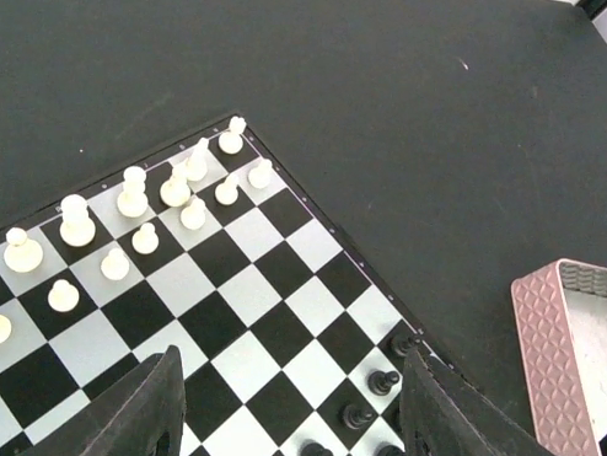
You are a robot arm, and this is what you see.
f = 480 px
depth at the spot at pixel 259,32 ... 45.2 centimeters.
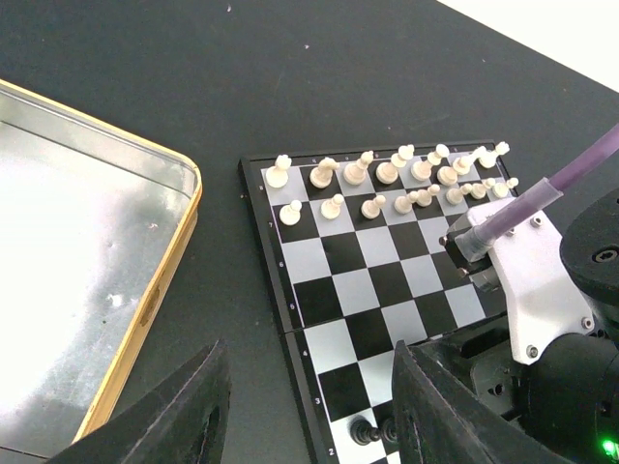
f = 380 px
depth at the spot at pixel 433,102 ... 42.2 centimeters.
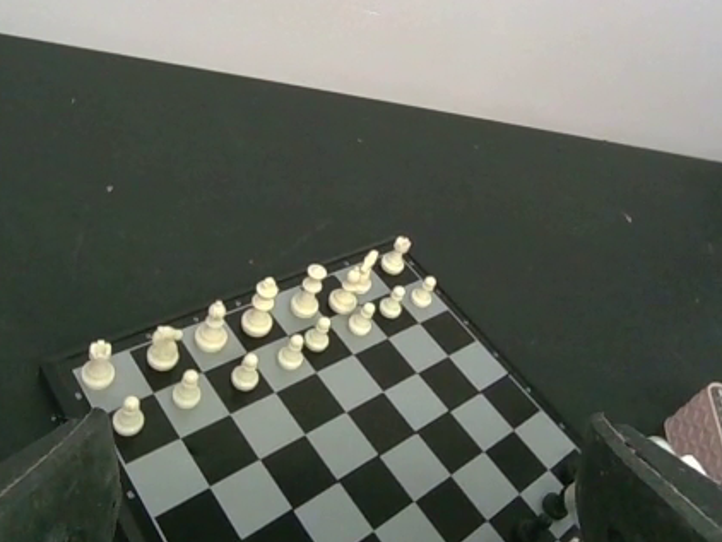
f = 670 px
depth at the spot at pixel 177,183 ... 52.4 centimeters.
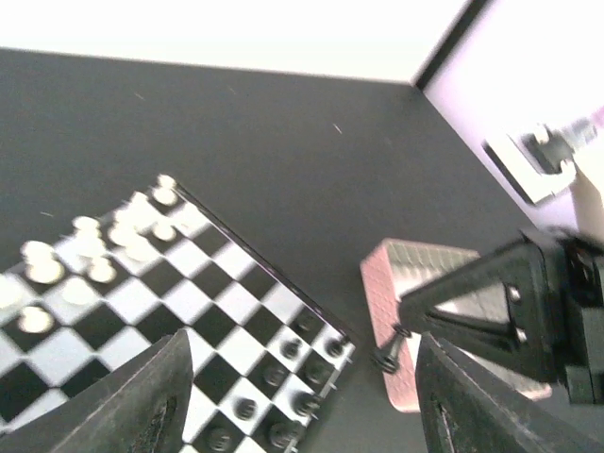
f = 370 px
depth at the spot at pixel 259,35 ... 60.3 centimeters.
